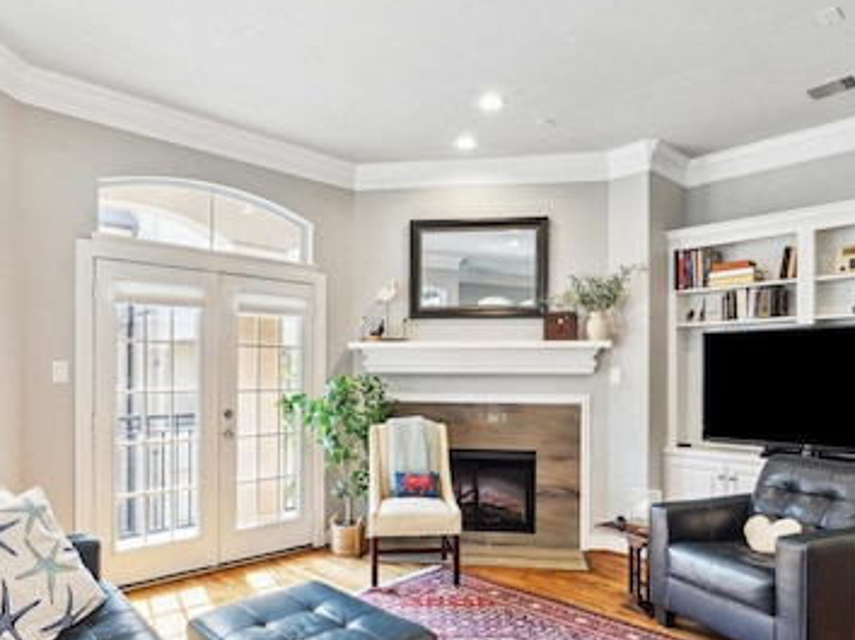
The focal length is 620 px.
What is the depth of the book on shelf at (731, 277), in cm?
397.9
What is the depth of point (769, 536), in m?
2.893
